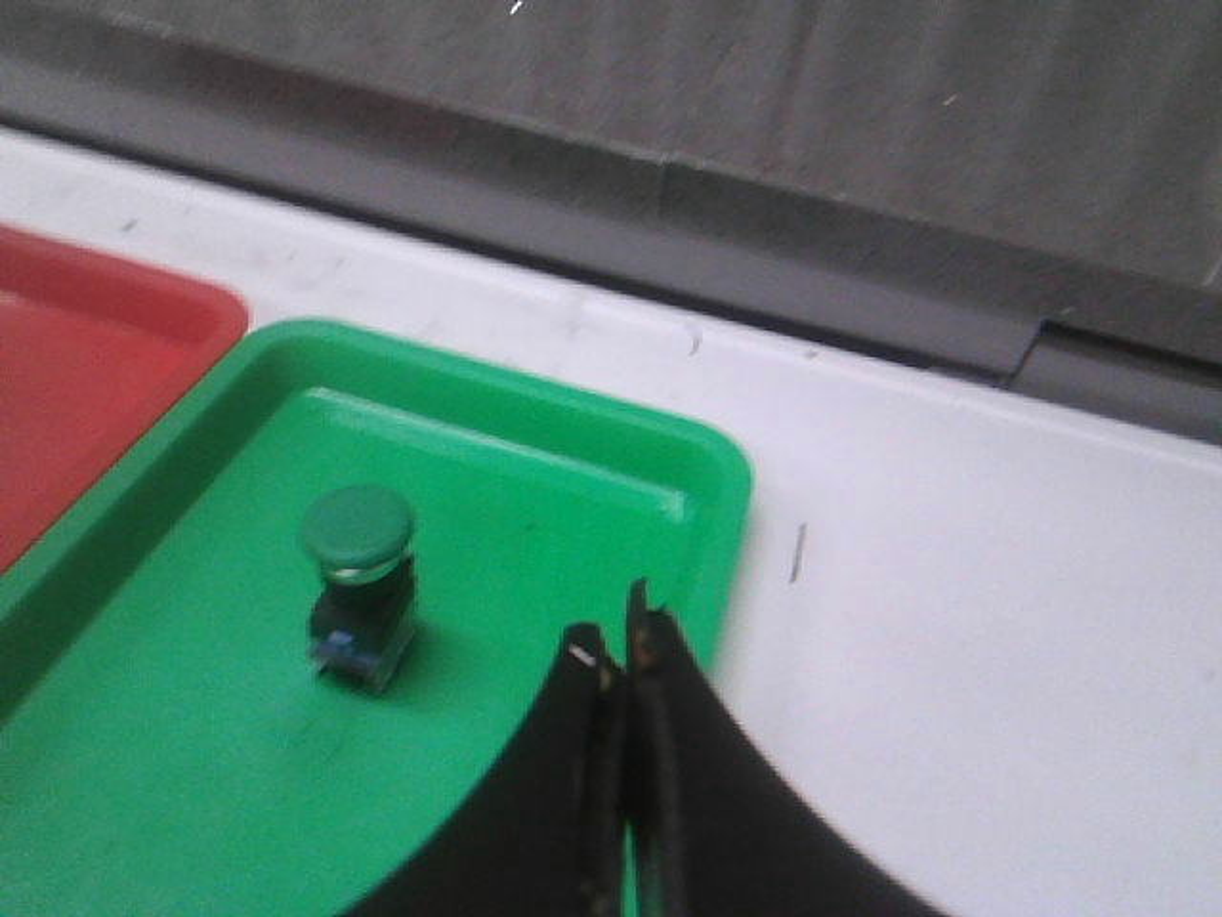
Question: With the red tray at 107,335 as the goal, is the required motion of the green button to the left or to the right in the image?
Answer: Left.

Question: Does the green tray at 188,774 have to move left or right to be centred horizontally in the picture?
Answer: Right.

Question: Assess: is the green button narrow enough for a finger spread of 70 millimeters? Write 1 for yes and 0 for no.
Answer: 1

Question: i need to know: does the red tray at 107,335 go farther from the camera or closer to the camera when it's moved to the green tray at 188,774?
Answer: Closer.

Question: With respect to the image's vertical axis, is the red tray at 107,335 displaced down or up from the green button?
Answer: Up.

Question: The green button is where the red tray at 107,335 needs to go. Does it have to move closer to the camera or farther from the camera?
Answer: Closer.

